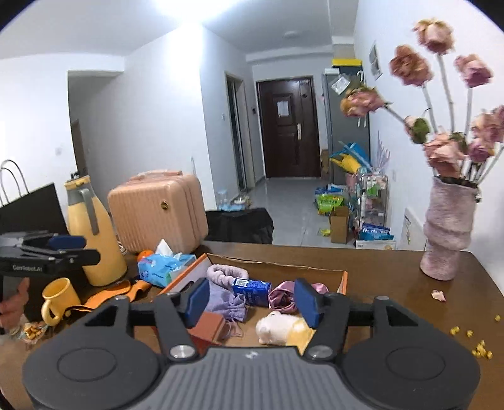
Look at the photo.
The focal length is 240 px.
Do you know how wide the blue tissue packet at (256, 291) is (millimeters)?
~70 mm
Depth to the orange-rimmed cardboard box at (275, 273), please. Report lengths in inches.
~19.3 in
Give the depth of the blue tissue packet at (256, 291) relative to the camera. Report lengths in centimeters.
~44.1 cm
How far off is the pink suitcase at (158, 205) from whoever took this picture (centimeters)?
~61.3 cm
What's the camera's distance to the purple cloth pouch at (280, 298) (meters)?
~0.442 m
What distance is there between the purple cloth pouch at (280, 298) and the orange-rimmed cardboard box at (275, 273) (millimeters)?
~62 mm
